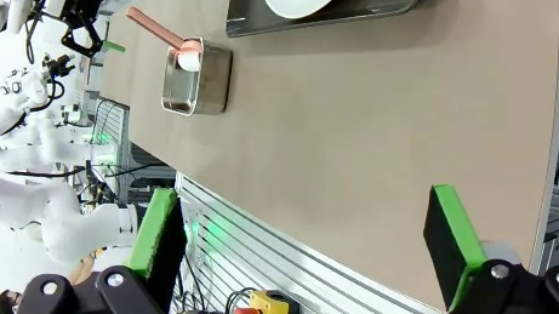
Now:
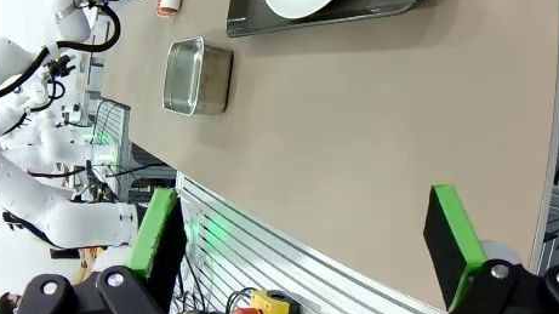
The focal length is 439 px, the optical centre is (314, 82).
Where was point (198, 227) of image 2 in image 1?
[197, 227]
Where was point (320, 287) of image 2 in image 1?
[320, 288]
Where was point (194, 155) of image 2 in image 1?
[194, 156]
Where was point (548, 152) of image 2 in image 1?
[549, 152]
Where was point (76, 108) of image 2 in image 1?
[76, 108]
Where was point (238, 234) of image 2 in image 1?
[237, 234]
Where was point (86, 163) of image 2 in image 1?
[86, 162]
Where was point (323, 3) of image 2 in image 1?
[323, 2]
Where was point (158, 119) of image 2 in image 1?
[157, 119]
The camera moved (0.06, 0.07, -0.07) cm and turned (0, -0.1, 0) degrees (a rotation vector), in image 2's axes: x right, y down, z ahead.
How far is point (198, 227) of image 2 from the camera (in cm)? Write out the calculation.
Match in image 1: (197, 227)
Lens distortion: too large to triangulate
Depth by eye ≈ 106.3 cm
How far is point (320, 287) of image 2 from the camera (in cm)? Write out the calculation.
Match in image 1: (320, 288)
Lens distortion: too large to triangulate
Depth by eye ≈ 66.9 cm
